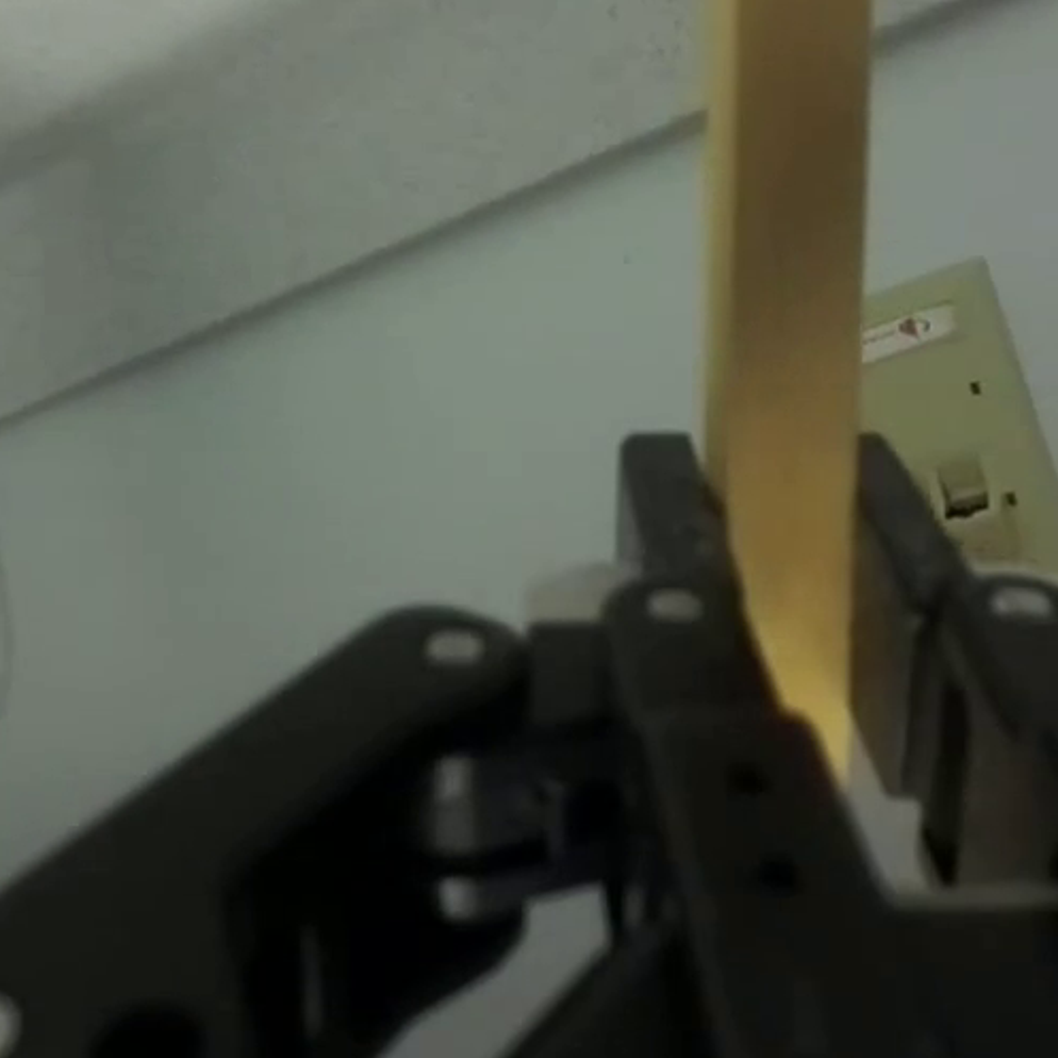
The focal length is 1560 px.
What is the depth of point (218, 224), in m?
0.663
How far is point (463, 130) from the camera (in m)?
0.599
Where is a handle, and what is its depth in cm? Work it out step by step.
Location: (795, 96)
Edges: (703, 171), (866, 175)
Apparent span = √((866 - 703)² + (175 - 171)²) = 163 px
Actual span ≈ 1.5 cm
Depth = focal length · actual span / apparent span = 1560 · 1.5 / 163 = 14.4 cm
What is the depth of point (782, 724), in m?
0.104
